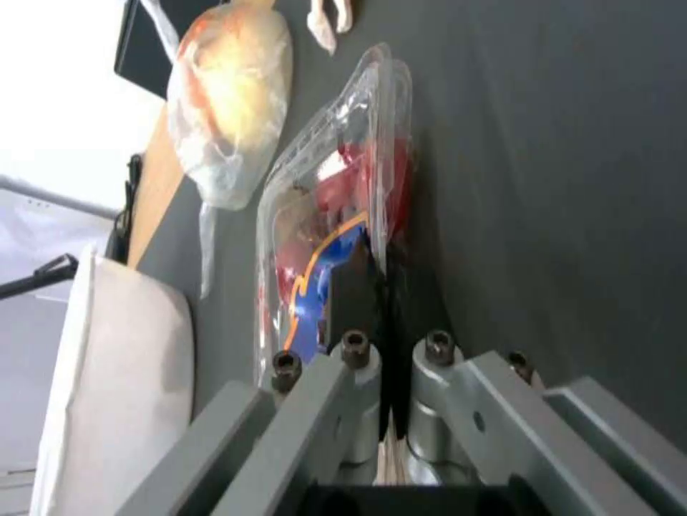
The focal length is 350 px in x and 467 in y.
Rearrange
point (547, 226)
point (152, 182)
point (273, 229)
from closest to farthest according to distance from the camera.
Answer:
point (547, 226) < point (273, 229) < point (152, 182)

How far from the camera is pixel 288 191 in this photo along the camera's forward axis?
0.178m

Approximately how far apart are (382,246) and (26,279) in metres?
0.871

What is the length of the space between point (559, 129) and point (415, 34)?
0.083 meters

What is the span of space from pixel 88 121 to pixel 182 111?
62.2 cm

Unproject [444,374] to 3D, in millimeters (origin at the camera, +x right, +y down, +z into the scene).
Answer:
(25, 22, 86)

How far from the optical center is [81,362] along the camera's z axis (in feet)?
0.807

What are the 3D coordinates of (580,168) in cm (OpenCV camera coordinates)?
(7.3, -2.1, 10.7)

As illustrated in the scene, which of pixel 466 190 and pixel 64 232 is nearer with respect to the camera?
pixel 466 190

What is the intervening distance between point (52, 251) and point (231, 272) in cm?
89.3

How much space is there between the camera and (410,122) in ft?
0.501

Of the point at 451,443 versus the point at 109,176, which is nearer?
the point at 451,443

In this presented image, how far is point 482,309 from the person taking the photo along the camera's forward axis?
124 mm

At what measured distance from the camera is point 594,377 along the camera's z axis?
97 millimetres

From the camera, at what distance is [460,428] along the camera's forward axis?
0.270 ft

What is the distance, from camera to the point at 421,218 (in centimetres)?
15.0

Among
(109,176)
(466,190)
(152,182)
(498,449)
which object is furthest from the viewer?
(109,176)

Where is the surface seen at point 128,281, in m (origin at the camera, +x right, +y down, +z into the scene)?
(-0.196, 0.016, 0.314)

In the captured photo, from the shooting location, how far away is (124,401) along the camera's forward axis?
263 mm

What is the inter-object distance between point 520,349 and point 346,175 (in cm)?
8.5

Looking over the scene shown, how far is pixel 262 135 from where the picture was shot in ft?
0.806

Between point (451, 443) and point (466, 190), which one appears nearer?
point (451, 443)

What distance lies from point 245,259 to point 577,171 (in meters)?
0.218
